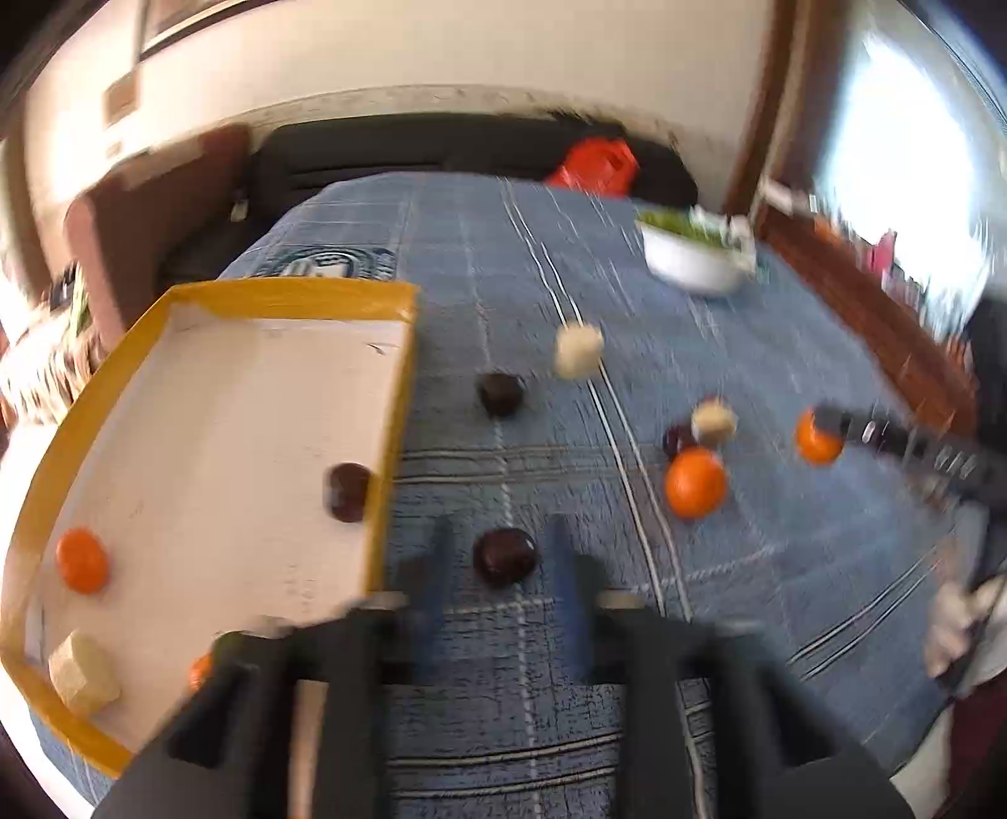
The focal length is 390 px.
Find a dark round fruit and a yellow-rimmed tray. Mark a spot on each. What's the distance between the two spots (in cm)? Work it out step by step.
Dark round fruit: at (506, 555), depth ≈ 15.9 cm
Yellow-rimmed tray: at (207, 296), depth ≈ 23.7 cm
Difference across the image ≈ 29.1 cm
Depth difference = 23.7 − 15.9 = 7.8 cm
Distance = √(difference across the image² + depth difference²) = √(29.1² + 7.8²) = 30.1 cm
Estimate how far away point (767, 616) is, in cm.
15.8
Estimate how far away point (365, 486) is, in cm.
16.9
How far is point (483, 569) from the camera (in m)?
0.158
